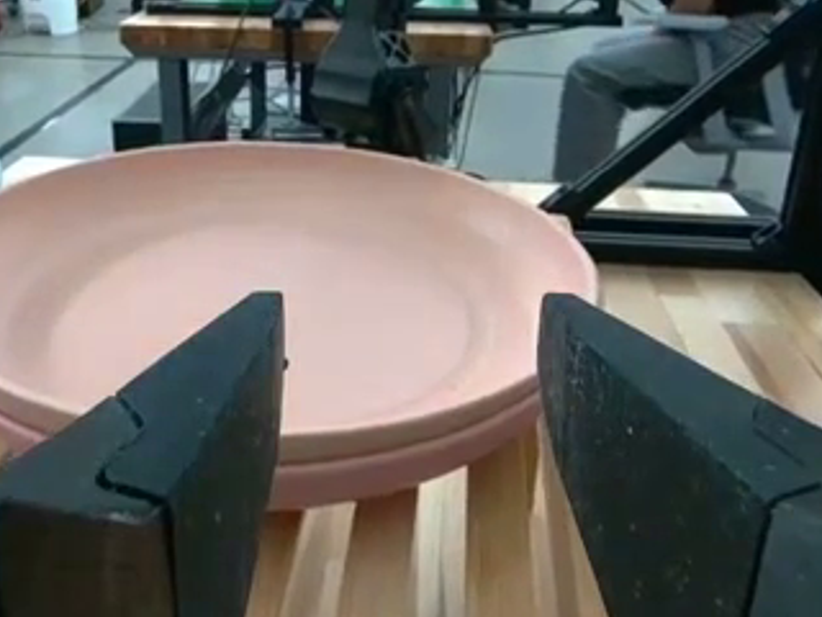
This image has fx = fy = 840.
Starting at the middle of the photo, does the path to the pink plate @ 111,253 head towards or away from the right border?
Away from.
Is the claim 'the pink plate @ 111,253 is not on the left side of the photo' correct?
No.
